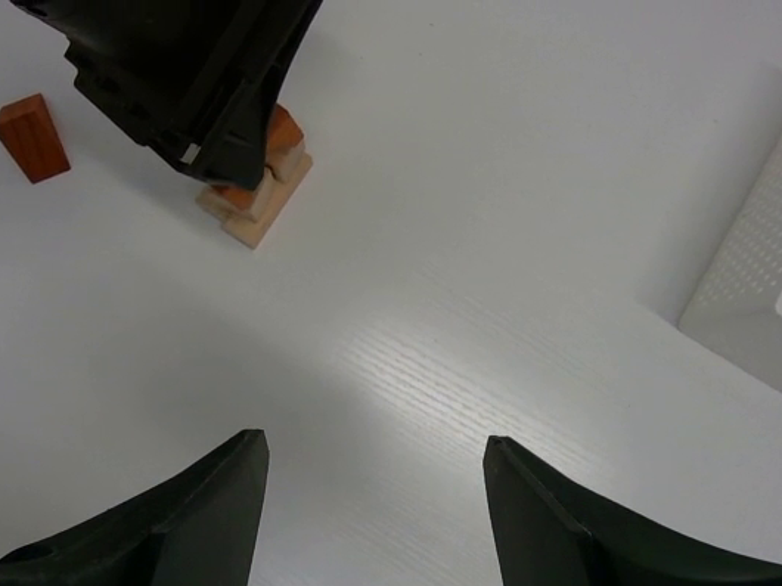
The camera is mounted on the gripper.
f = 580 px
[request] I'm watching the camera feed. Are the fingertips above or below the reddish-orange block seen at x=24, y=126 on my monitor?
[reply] below
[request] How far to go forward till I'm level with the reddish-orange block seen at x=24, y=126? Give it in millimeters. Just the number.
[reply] 284
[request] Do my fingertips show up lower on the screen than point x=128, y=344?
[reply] yes
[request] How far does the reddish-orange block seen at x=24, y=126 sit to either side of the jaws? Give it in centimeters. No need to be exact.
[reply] 23 left
